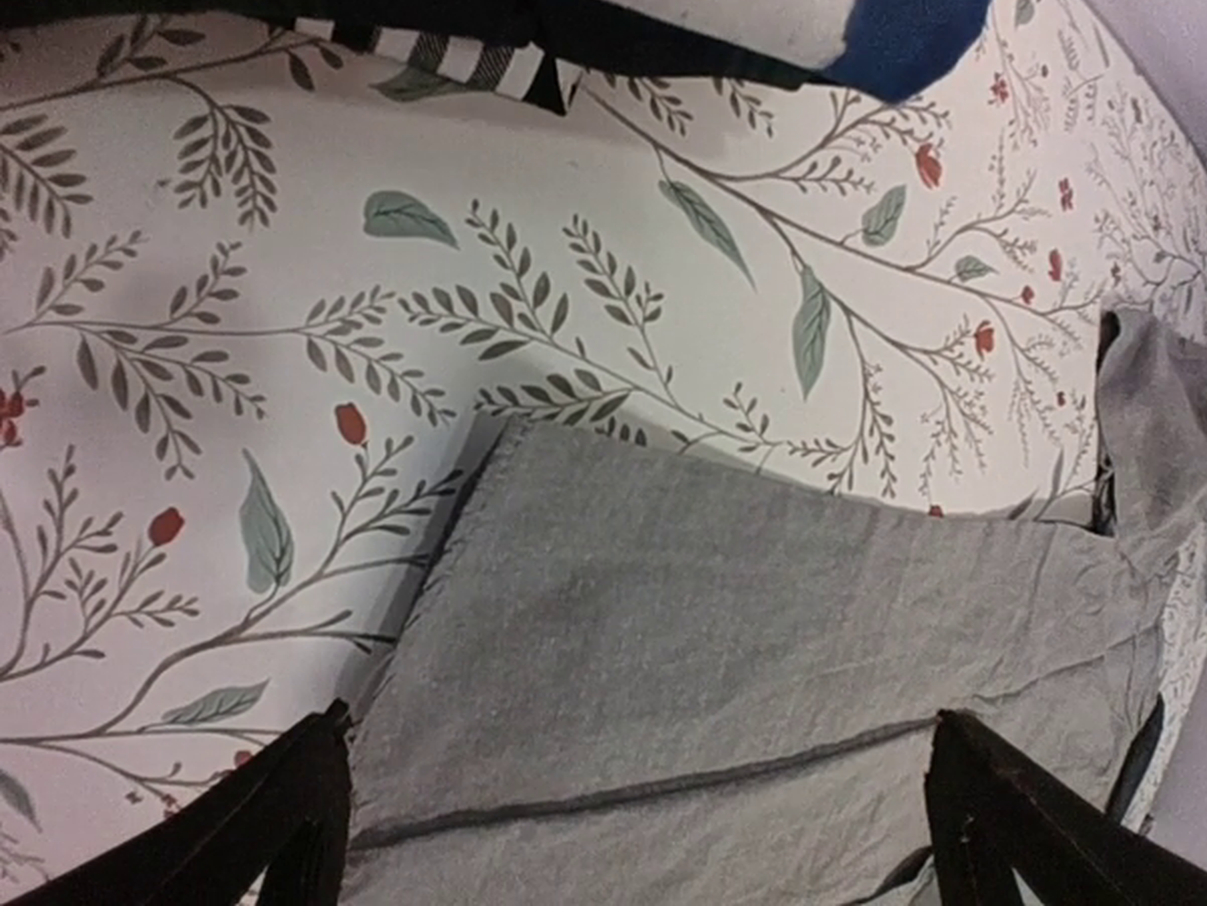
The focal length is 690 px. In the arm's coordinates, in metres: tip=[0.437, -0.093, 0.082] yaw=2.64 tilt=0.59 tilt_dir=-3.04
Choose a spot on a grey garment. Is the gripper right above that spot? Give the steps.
Grey garment: at (675, 669)
Going straight down, the gripper lands at: (485, 590)
Gap right in the picture ≈ 0.057 m
Gap up in the picture ≈ -0.037 m
Picture right, in the arm's axes = (cos(yaw), sin(yaw)) = (cos(2.64), sin(2.64)) = (-0.877, 0.481)
Picture up, in the arm's axes = (-sin(yaw), cos(yaw)) = (-0.481, -0.877)
Move = gap right * picture right + gap up * picture up = 0.057 * (-0.877, 0.481) + (-0.037) * (-0.481, -0.877) = (-0.032, 0.060) m
New position = tip + move = (0.437, -0.093) + (-0.032, 0.060) = (0.405, -0.033) m
Length of the move = sqrt((-0.032)^2 + 0.060^2) = 0.068 m
Lined up (within 0.02 m)? 0.068 >= 0.02, so no
